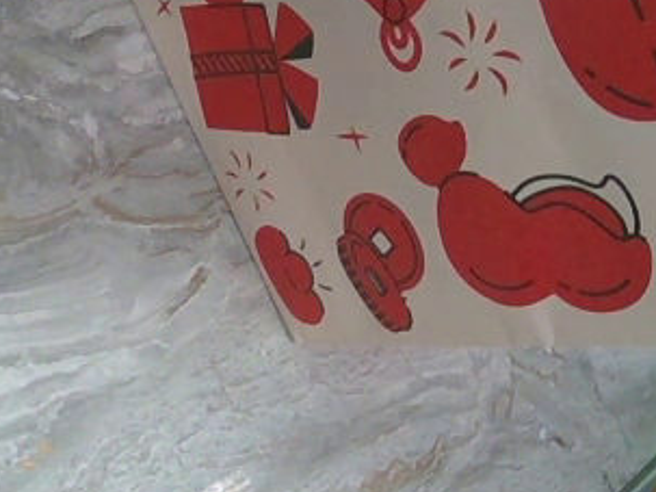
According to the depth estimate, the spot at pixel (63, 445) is 28.3 centimetres from the camera.
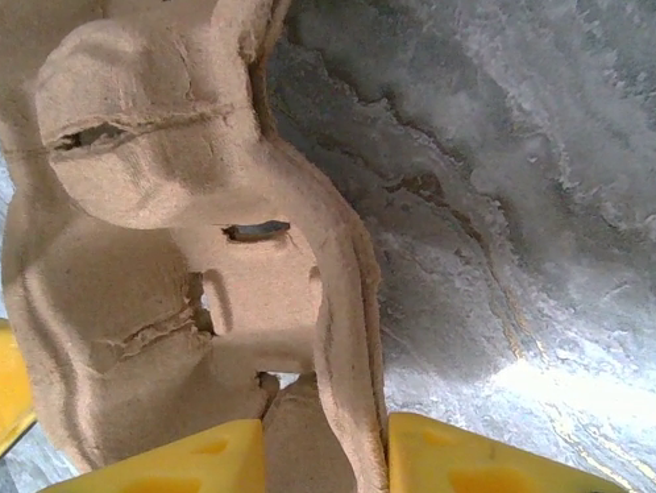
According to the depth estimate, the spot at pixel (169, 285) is 13.8 centimetres from the camera.
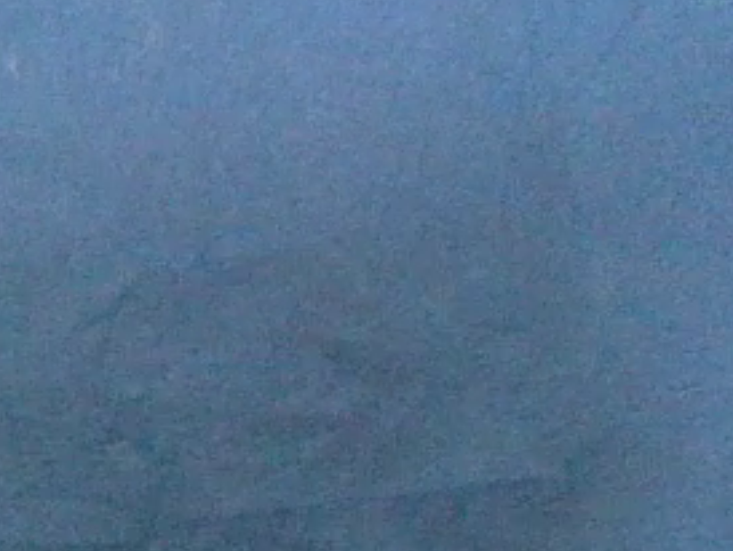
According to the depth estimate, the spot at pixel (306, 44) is 17.3 centimetres from the camera.
